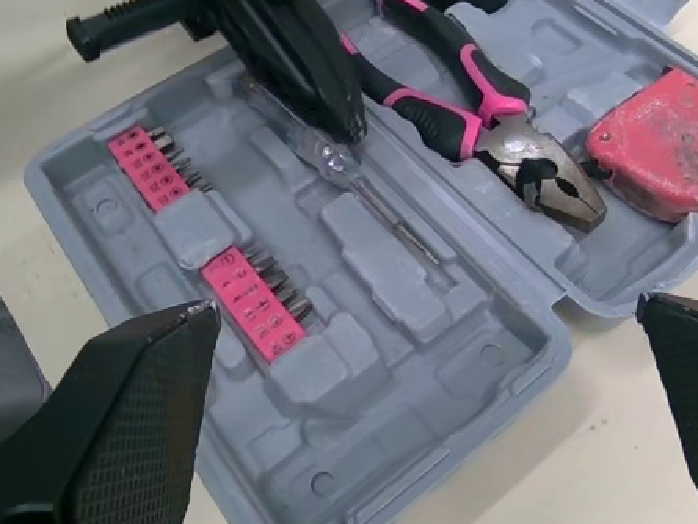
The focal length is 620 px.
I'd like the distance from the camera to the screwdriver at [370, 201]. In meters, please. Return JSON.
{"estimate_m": 0.239}
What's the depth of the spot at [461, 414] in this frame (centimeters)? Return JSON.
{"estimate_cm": 20.0}
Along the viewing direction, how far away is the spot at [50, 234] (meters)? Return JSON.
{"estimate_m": 0.260}
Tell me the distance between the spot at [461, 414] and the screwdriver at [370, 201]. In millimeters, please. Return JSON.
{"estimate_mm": 87}
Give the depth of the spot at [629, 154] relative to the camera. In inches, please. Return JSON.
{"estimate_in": 8.9}
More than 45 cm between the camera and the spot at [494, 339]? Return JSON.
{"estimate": false}
